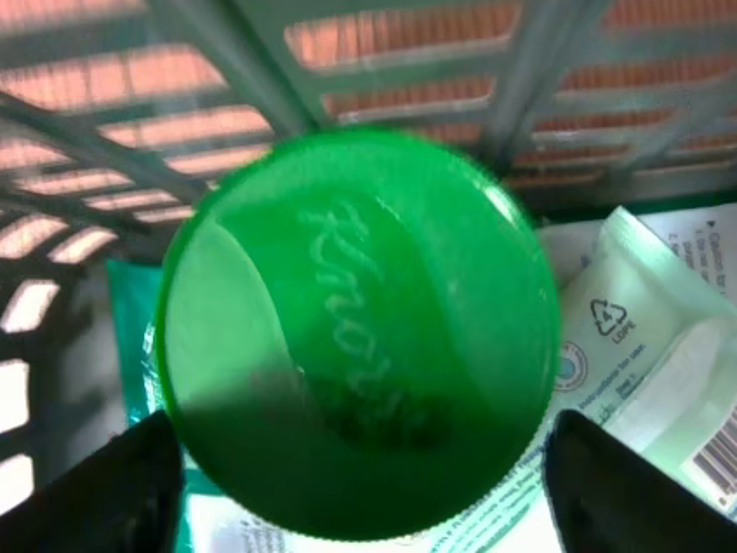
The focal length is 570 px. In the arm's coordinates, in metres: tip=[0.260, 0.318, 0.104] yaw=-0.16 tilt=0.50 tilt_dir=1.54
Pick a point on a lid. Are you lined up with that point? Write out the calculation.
Lid: pixel (360, 301)
Spot straight below the gripper: (357, 440)
Offset right in the picture ≈ 0.001 m
Offset up in the picture ≈ 0.024 m
Picture right, in the arm's axes = (cos(yaw), sin(yaw)) = (cos(-0.16), sin(-0.16)) = (0.987, -0.159)
Picture up, in the arm's axes = (-sin(yaw), cos(yaw)) = (0.159, 0.987)
Move = offset right * picture right + offset up * picture up = 0.001 * (0.987, -0.159) + 0.024 * (0.159, 0.987) = (0.005, 0.024) m
Goal = tip + move = (0.260, 0.318) + (0.005, 0.024) = (0.265, 0.342) m
Length of the move = sqrt(0.005^2 + 0.024^2) = 0.025 m
Lined up (within 0.02 m)? 0.025 >= 0.02, so no
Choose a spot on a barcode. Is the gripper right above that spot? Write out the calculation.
Barcode: pixel (730, 458)
Spot straight below the gripper: (357, 440)
Offset right in the picture ≈ 0.093 m
Offset up in the picture ≈ -0.019 m
Picture right, in the arm's axes = (cos(yaw), sin(yaw)) = (cos(-0.16), sin(-0.16)) = (0.987, -0.159)
Picture up, in the arm's axes = (-sin(yaw), cos(yaw)) = (0.159, 0.987)
Move = offset right * picture right + offset up * picture up = 0.093 * (0.987, -0.159) + (-0.019) * (0.159, 0.987) = (0.089, -0.034) m
Goal = tip + move = (0.260, 0.318) + (0.089, -0.034) = (0.349, 0.284) m
Length of the move = sqrt(0.089^2 + (-0.034)^2) = 0.095 m
Lined up (within 0.02 m)? 0.095 >= 0.02, so no
